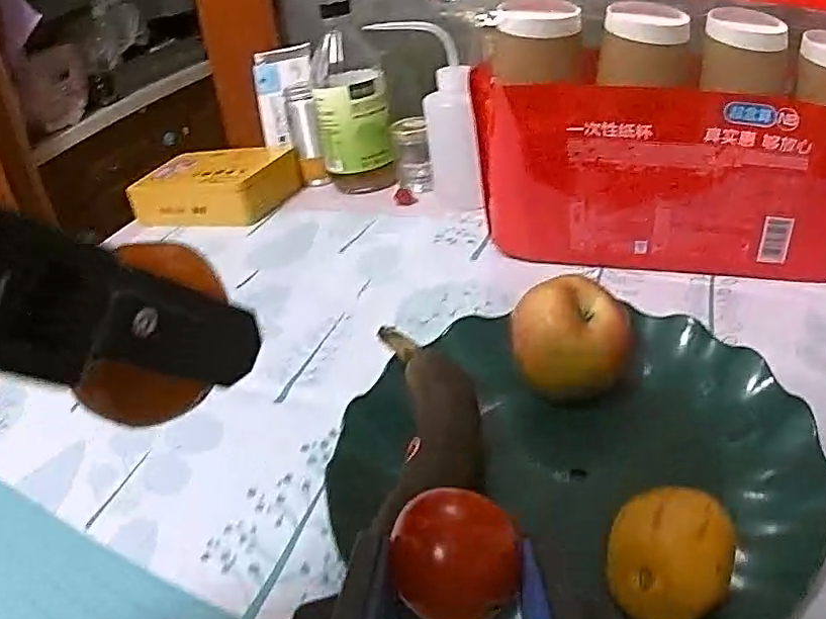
Measure the width of the apple at (568, 339) from the image. Report lengths in m. Format: JSON

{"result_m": 0.063}

Distance from camera: which is greater, the apple at (568, 339) or the red tomato at (452, 542)? Format: JSON

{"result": "apple"}

Depth estimate for the dark banana at (447, 415), please. Report lengths in m. Format: JSON

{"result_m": 0.296}

